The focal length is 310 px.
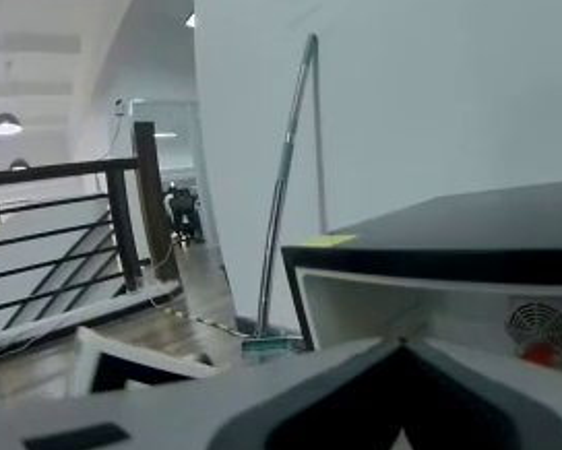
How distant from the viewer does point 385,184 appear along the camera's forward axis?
66.2 centimetres

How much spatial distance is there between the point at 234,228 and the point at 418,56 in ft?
2.998

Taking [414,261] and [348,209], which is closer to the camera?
[414,261]

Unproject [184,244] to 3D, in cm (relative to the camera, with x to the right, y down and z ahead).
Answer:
(-171.8, 35.8, 594.3)

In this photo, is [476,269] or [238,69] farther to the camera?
[238,69]

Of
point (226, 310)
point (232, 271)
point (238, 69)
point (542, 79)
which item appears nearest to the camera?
point (542, 79)

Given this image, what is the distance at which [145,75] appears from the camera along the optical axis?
14.991ft

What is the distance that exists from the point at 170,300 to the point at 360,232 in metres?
2.216

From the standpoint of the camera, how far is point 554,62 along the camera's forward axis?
0.326 m

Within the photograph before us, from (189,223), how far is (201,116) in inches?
189.50

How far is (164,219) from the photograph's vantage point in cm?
244.3

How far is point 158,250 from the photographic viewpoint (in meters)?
2.422

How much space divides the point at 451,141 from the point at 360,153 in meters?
0.232

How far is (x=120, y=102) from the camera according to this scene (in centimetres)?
441.0

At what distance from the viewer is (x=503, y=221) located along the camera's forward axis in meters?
0.209

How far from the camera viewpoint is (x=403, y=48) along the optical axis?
551 millimetres

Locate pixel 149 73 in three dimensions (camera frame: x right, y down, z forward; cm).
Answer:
(-209.9, -216.3, 459.1)

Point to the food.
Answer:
(540, 356)
